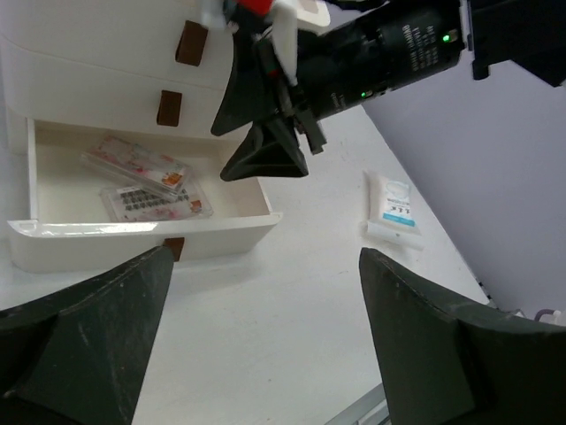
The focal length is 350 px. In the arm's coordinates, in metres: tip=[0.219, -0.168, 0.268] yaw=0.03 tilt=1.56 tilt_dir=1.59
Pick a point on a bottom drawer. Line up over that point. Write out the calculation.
Bottom drawer: pixel (67, 235)
Where the gripper would land: (133, 380)
Gap right in the image ≈ -0.092 m
Gap up in the image ≈ 0.085 m
Image right, in the arm's axes = (cos(yaw), sin(yaw)) = (cos(0.03), sin(0.03)) = (1.000, 0.030)
Image up, in the arm's axes = (-sin(yaw), cos(yaw)) = (-0.030, 1.000)
Move = gap right · image right + gap up · image up = -0.092 · (1.000, 0.030) + 0.085 · (-0.030, 1.000) = (-0.095, 0.082) m
Target = tip + move = (0.219, -0.168) + (-0.095, 0.082) = (0.124, -0.086) m
Length of the move = √((-0.095)² + 0.082²) = 0.125 m
Lined up before the move (within 0.02 m)? 0.125 ≥ 0.02, so no
